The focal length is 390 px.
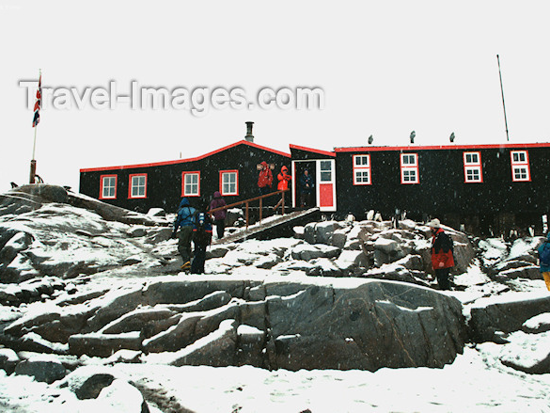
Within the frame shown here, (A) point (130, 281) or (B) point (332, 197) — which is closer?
(A) point (130, 281)

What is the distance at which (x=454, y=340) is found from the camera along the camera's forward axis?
6.98 m

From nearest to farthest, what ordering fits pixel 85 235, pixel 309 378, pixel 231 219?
1. pixel 309 378
2. pixel 85 235
3. pixel 231 219

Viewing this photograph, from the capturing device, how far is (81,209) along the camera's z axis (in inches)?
694

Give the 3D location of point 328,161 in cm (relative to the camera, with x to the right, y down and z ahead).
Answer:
(261, -219, 1896)

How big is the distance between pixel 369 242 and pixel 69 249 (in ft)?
31.8

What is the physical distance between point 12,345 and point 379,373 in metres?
6.15

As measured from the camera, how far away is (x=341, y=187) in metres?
18.7

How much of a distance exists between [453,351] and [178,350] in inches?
187

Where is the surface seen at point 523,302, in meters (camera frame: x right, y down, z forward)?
(4.61, 1.78, 7.10)

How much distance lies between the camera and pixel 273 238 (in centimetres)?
1536

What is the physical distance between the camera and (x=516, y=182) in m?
18.2

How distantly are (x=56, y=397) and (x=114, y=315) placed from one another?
2133 mm

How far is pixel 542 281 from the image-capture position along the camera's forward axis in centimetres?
1222

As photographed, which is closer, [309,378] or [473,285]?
[309,378]

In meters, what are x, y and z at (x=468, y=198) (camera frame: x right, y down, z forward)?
(9.22, -0.40, 18.30)

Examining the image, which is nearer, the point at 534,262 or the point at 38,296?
the point at 38,296

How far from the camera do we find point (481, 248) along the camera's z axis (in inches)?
626

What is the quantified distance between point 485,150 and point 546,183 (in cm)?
317

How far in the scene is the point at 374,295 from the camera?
713cm

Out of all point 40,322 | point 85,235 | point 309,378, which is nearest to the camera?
point 309,378

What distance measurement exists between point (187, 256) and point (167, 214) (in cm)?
1085

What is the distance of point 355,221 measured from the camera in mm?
17999
